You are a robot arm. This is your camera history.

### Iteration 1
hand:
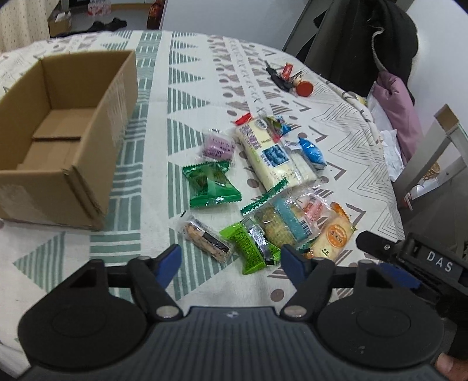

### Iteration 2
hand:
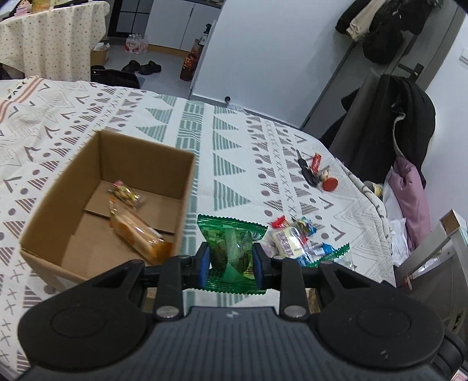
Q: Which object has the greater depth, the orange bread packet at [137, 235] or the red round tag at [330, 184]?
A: red round tag
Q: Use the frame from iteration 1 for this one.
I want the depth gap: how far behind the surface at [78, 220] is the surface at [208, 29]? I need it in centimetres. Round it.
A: 99
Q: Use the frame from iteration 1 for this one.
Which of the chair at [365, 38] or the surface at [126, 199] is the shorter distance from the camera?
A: surface at [126, 199]
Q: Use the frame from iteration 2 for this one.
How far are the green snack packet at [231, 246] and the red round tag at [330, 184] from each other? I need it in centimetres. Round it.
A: 44
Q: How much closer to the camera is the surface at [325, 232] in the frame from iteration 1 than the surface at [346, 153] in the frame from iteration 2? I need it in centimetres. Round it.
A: 44
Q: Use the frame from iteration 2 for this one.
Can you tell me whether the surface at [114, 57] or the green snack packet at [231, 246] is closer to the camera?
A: green snack packet at [231, 246]
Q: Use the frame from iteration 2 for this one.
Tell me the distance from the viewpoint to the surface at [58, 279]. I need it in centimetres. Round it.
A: 14
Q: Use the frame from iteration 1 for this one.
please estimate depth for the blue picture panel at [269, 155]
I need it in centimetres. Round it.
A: 26
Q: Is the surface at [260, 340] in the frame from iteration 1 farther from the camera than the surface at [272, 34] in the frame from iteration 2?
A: No
